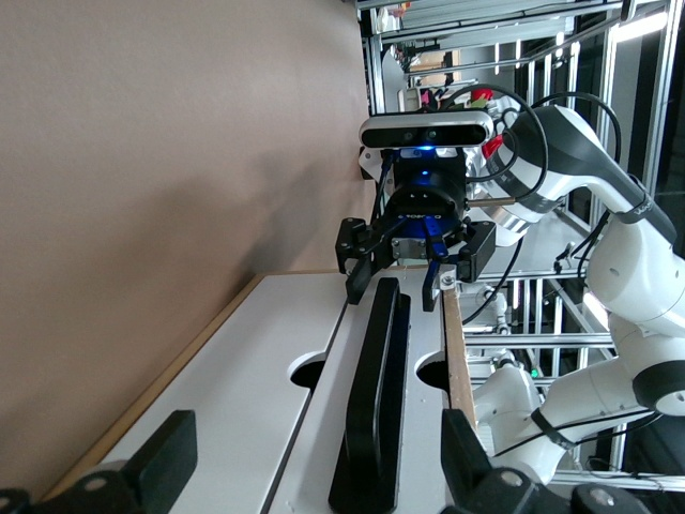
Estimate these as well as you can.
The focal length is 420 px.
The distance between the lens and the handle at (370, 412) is 0.196 m.
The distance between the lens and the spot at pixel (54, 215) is 0.209 m.
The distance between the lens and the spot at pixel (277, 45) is 0.546 m.
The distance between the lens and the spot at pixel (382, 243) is 0.374 m.
